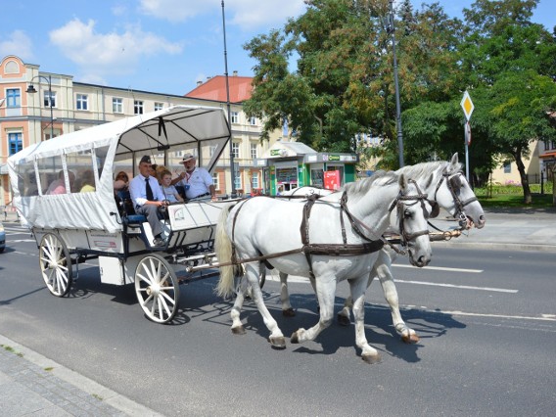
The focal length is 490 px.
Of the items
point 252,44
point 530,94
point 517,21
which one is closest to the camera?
point 530,94

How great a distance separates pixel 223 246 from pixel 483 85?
20.4 m

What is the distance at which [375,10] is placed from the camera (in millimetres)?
26474

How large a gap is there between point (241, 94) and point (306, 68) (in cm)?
4201

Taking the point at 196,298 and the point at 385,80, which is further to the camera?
the point at 385,80

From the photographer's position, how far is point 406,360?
5001 mm

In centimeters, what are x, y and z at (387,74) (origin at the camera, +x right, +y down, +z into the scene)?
(506, -619, 2253)

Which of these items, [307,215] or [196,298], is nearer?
[307,215]

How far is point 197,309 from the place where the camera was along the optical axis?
761 cm

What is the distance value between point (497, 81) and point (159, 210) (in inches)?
732

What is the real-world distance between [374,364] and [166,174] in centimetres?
480

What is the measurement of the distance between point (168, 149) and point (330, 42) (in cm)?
1916

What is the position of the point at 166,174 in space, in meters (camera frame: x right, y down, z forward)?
(-1.85, -0.56, 8.17)

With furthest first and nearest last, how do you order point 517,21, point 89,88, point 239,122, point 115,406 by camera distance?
1. point 239,122
2. point 89,88
3. point 517,21
4. point 115,406

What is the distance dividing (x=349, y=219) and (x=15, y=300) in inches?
276

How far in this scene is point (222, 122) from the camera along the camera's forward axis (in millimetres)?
8596

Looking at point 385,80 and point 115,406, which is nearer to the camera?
point 115,406

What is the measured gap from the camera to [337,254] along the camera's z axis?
487 cm

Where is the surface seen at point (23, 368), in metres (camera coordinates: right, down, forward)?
(-2.64, 1.66, 5.12)

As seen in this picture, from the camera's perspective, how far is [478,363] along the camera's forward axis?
15.8 ft

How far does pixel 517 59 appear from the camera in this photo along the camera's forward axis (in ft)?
73.3

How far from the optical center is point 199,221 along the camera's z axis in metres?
7.18

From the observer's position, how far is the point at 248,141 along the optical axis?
64.9 metres
